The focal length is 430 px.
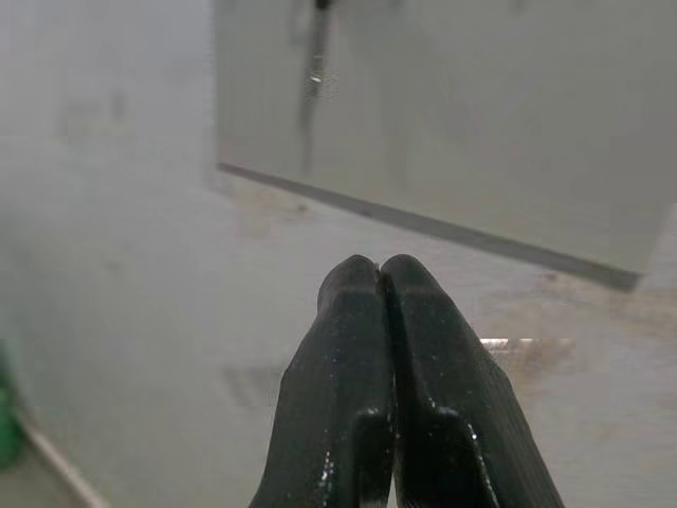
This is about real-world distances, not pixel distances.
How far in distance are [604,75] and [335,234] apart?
16.8 centimetres

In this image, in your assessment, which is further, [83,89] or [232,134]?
[83,89]

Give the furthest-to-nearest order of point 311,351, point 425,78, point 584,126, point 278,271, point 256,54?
point 278,271 → point 256,54 → point 425,78 → point 584,126 → point 311,351

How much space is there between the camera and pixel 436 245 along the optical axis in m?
0.24

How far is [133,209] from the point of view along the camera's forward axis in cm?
43.3

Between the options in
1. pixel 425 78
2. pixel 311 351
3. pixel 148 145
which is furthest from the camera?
pixel 148 145

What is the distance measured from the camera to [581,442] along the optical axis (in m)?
0.23

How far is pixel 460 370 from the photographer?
2.43 inches

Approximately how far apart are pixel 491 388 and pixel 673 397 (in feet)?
0.65

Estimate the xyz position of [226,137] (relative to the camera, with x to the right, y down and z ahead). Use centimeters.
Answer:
(-8.3, -8.4, 32.0)

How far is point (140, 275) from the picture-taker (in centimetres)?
46.1

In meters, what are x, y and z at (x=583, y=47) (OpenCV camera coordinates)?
(0.102, -0.084, 0.177)

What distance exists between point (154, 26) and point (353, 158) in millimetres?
213

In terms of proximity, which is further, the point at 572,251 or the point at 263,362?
the point at 263,362

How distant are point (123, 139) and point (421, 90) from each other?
31.4 cm

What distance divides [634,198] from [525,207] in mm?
44

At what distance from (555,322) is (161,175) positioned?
0.34m

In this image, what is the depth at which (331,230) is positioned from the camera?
11.30 inches

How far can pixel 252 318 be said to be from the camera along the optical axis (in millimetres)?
363

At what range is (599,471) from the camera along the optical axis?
22.8 centimetres

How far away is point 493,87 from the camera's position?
0.659 feet

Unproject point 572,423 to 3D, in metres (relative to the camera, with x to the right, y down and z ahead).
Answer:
(0.126, 0.094, 0.229)

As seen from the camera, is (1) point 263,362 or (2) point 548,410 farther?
(1) point 263,362
